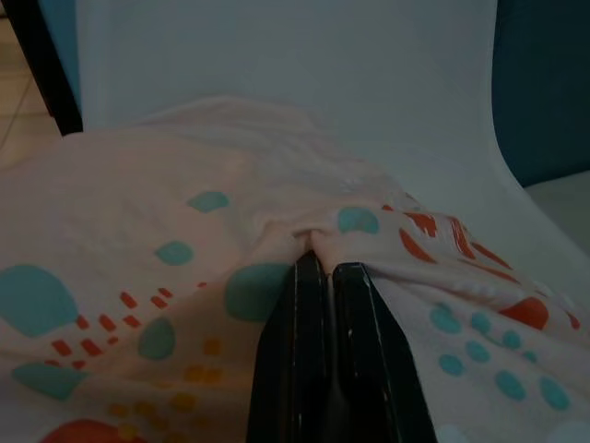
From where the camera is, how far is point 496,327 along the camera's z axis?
0.120m

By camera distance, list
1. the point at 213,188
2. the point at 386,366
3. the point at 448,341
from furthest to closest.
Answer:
the point at 213,188, the point at 448,341, the point at 386,366

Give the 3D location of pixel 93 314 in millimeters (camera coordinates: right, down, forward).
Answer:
(-64, 29, 118)

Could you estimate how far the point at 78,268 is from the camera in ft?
0.412

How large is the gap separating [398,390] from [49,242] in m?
0.123

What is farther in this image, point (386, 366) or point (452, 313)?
point (452, 313)

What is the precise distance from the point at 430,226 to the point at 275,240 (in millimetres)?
80

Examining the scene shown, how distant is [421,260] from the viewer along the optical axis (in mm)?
124

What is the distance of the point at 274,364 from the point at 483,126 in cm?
46.4

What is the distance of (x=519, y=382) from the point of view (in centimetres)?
10.7

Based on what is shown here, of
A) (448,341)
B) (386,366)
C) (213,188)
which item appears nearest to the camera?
(386,366)

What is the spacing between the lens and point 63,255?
0.416 ft

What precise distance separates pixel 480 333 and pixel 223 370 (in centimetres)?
7.8

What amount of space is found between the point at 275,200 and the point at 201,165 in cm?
4.5

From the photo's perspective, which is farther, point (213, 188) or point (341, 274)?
point (213, 188)

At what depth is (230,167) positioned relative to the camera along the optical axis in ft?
0.563

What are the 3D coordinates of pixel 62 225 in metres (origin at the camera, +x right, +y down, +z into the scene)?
(-0.085, 0.002, 0.134)

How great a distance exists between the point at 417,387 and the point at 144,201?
124 mm

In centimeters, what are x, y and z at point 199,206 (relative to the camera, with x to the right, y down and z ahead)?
(-4.0, -0.6, 15.3)

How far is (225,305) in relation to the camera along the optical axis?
102 mm

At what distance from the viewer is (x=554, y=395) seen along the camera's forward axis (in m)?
0.106

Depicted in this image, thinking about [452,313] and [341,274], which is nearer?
[341,274]

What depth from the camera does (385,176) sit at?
0.200 m
